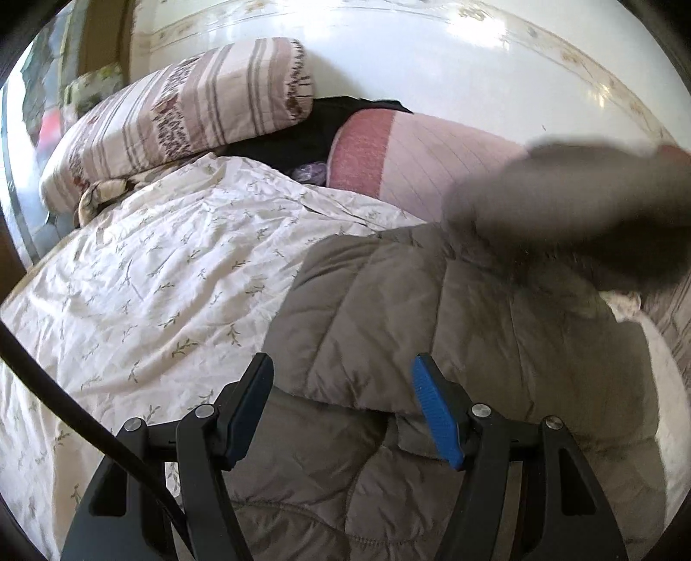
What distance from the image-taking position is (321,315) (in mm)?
193

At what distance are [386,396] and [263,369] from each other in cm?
8.5

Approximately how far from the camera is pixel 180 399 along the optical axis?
0.175m

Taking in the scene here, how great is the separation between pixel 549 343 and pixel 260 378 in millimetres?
228

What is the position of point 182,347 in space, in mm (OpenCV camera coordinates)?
(-150, 55, 209)

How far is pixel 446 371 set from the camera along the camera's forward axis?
0.501 feet

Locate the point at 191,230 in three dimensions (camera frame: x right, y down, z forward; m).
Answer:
(-0.232, -0.088, 0.350)

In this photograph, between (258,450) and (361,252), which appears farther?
(361,252)

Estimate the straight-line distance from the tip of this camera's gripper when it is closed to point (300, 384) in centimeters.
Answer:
5.3

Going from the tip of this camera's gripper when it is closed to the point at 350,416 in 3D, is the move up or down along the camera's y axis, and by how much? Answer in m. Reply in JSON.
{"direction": "down", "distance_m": 0.049}

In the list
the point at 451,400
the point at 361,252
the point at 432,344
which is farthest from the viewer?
the point at 361,252

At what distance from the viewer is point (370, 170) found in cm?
41.5

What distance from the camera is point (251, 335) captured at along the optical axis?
240 mm

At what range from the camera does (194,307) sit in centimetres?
24.7

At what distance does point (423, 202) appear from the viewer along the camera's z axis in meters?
0.403

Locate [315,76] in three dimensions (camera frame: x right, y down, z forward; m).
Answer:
(-0.078, -0.570, 0.545)

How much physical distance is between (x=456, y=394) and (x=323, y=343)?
109 mm

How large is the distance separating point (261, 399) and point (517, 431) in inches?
3.63

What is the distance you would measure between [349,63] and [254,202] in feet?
1.586

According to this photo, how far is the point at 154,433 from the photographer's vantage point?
0.061 m

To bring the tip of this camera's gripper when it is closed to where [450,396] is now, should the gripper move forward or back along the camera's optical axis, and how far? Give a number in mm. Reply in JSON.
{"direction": "back", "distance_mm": 49}

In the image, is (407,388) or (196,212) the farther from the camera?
(196,212)

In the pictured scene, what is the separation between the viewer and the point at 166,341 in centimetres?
20.8

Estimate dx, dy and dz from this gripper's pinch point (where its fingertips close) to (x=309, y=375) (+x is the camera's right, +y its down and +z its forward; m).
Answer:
(-0.022, 0.022, 0.035)

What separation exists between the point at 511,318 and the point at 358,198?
31.2 cm

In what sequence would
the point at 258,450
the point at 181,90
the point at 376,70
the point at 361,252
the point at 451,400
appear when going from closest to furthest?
the point at 451,400 < the point at 258,450 < the point at 361,252 < the point at 181,90 < the point at 376,70
